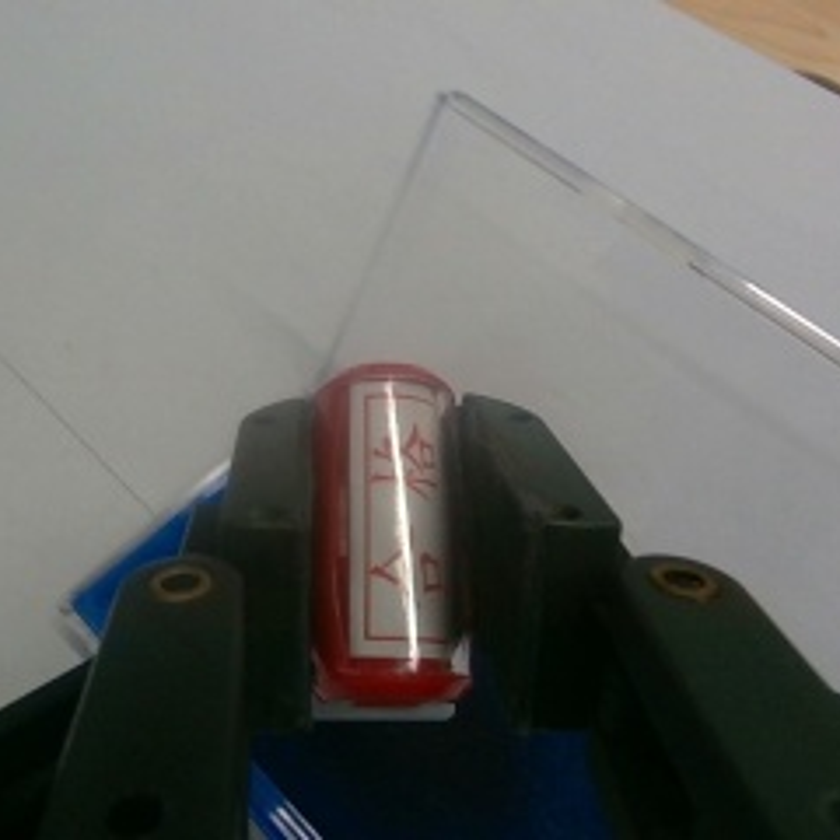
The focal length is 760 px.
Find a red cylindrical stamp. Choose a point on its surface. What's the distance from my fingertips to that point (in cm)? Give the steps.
Where the fingertips would meet: pixel (377, 463), depth ≈ 11.2 cm
Red cylindrical stamp: pixel (386, 635), depth ≈ 8.5 cm
Ahead = object depth − fingertip depth = 8.5 − 11.2 = -2.7 cm
Right of the fingertips ≈ -0.1 cm
Down from the fingertips ≈ 1.8 cm
Distance = √(ahead² + right² + down²) = √((-2.7)² + (-0.1)² + 1.8²) = 3.2 cm
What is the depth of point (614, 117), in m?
0.285
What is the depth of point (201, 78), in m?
0.288
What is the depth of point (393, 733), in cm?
16.5
